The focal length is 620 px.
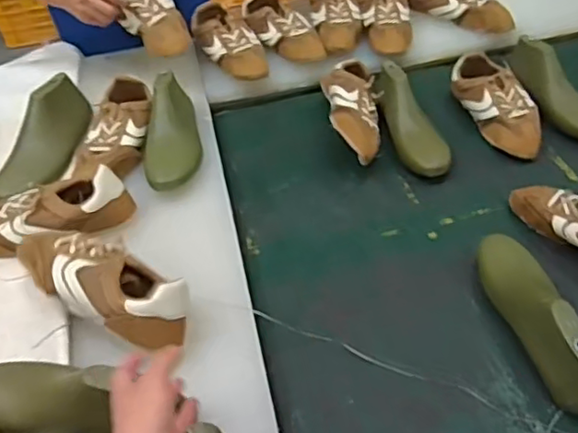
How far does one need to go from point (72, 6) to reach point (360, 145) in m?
0.606

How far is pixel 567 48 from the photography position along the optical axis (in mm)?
1257

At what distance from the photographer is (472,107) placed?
109.8 cm

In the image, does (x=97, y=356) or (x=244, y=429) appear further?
(x=97, y=356)

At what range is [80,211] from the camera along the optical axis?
921 mm

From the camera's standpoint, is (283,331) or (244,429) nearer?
(244,429)

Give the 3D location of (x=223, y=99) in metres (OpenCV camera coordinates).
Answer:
(-0.127, -0.231, 1.229)

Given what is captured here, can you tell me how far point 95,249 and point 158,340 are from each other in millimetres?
141

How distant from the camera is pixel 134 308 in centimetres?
73.2

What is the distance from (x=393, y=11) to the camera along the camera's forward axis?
126.6 cm

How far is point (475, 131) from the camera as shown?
109.7 cm

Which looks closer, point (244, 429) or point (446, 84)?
point (244, 429)

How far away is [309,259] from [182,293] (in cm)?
22.7

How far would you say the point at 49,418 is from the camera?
28.39 inches

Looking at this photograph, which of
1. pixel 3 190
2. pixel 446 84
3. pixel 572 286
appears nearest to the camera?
pixel 572 286

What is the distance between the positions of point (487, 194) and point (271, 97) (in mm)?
506

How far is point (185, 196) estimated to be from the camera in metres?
0.983

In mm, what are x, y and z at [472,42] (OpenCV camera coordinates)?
(384, -364, 1265)

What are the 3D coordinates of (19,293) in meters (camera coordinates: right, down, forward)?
(-0.369, 0.106, 0.884)

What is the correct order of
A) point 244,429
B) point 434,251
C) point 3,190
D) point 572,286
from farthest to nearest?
point 3,190
point 434,251
point 572,286
point 244,429

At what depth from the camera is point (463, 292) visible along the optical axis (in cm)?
84.1

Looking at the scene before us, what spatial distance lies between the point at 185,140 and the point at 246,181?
0.420 feet

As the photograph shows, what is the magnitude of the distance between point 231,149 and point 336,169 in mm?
201
